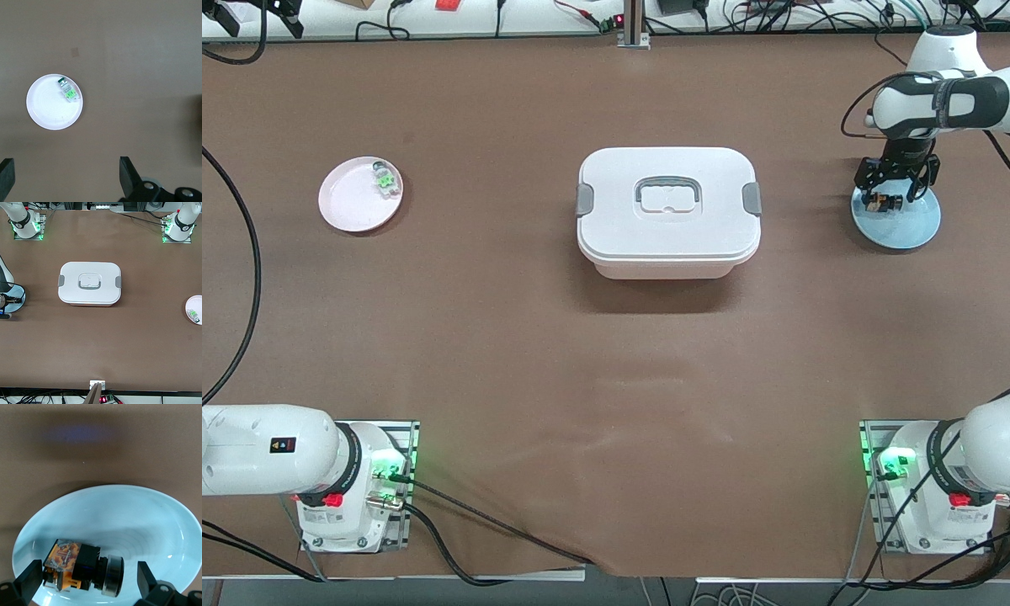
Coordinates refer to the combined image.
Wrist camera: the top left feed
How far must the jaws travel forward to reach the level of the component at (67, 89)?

Around 41.0cm.

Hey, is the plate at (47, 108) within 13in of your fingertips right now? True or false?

False.

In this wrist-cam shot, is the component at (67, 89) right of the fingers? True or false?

False.

